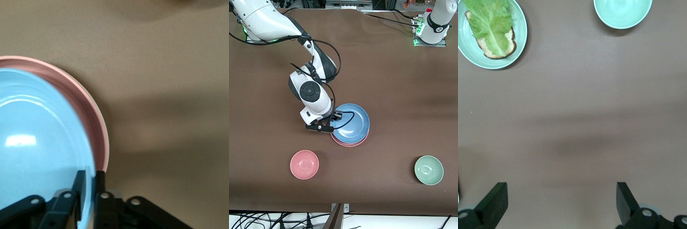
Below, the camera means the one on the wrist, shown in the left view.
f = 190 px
The pink plate at (88, 100) and pixel (135, 23): which one is nearer to the camera? Reply in plain English. Checking the pink plate at (88, 100) against pixel (135, 23), the one with less depth is the pink plate at (88, 100).
Next, the distance between the light blue plate at (12, 152) and pixel (67, 127). Reply in plain English. Taking depth into account, the light blue plate at (12, 152) and pixel (67, 127) are 6.1 centimeters apart.
What depth does the camera see pixel (199, 87) at? Reply in plain English. The estimated depth of pixel (199, 87) from the camera is 20.8 centimeters.
